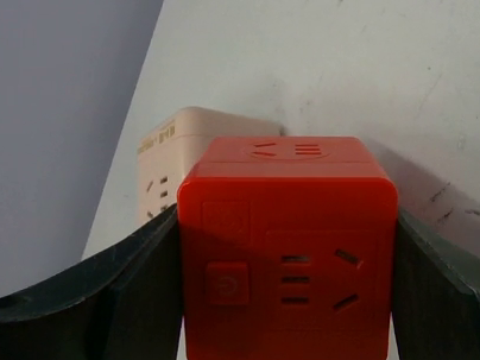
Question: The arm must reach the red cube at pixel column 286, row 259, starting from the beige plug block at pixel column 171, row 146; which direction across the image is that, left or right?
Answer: Right.

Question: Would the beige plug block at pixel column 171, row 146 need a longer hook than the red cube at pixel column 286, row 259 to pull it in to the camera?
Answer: Yes.

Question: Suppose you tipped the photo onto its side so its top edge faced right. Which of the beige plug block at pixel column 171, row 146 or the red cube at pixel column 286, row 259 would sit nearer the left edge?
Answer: The red cube.

